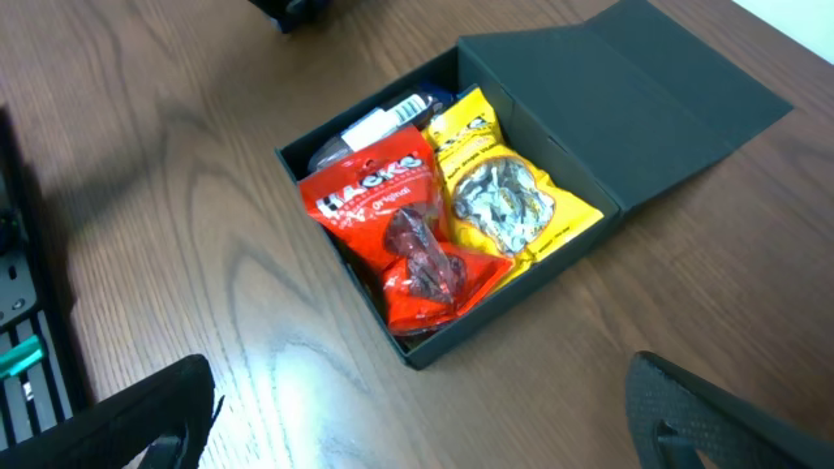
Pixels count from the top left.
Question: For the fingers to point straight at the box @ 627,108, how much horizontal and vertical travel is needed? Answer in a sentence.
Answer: I'd say 18.7 cm to the right and 1.6 cm up.

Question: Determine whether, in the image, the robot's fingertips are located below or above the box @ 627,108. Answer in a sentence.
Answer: In the image, the robot's fingertips are below the box @ 627,108.

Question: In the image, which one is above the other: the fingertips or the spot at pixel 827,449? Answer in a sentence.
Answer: The fingertips appear above the spot at pixel 827,449 in the image.

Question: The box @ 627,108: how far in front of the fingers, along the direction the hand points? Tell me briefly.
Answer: About 31.3 cm.

